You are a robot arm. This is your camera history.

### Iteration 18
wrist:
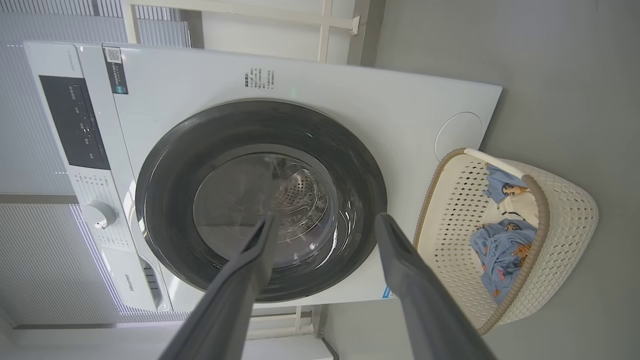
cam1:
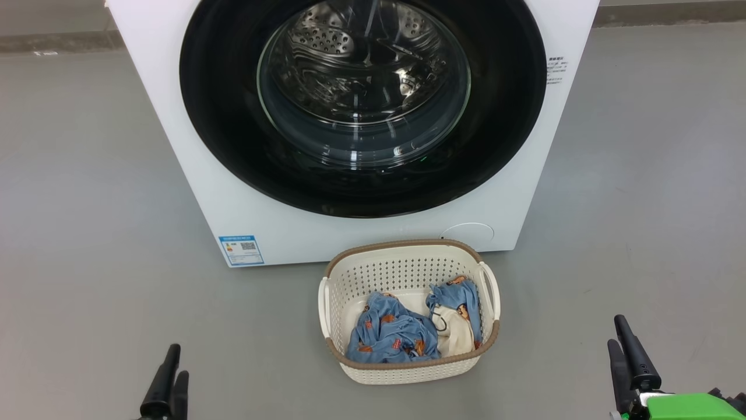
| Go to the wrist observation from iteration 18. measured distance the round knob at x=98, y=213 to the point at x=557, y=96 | 31 inches |

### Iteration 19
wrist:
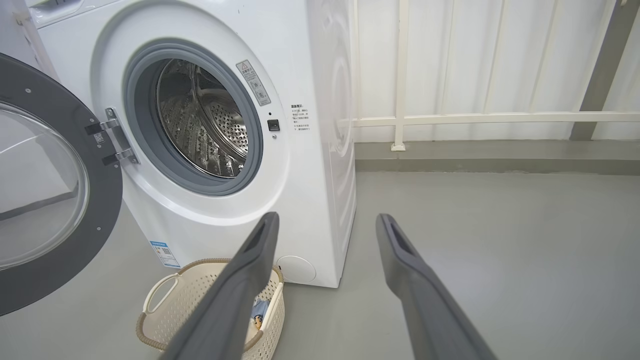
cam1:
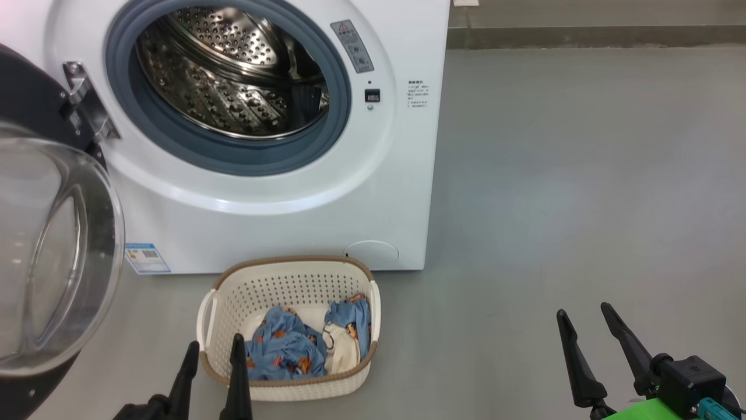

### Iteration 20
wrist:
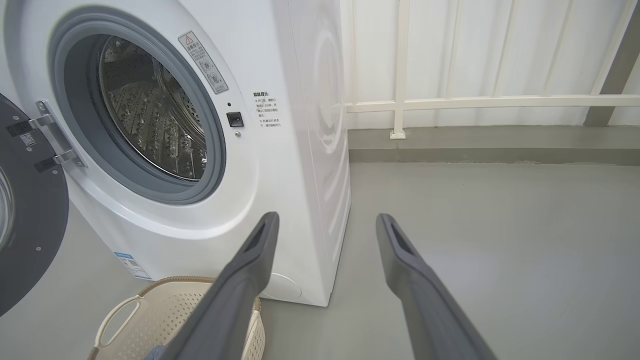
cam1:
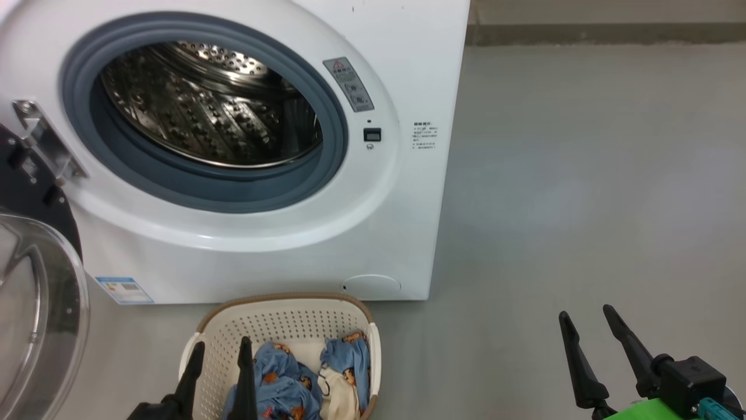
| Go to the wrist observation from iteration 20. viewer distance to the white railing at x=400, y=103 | 41 inches |
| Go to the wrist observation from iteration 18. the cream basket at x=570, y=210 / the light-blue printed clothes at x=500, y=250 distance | 5 inches |
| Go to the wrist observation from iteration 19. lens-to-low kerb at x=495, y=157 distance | 42 inches |
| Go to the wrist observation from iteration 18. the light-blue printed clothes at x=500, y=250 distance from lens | 15 inches |
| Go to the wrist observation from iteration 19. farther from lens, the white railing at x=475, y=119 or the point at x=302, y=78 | the white railing at x=475, y=119 |
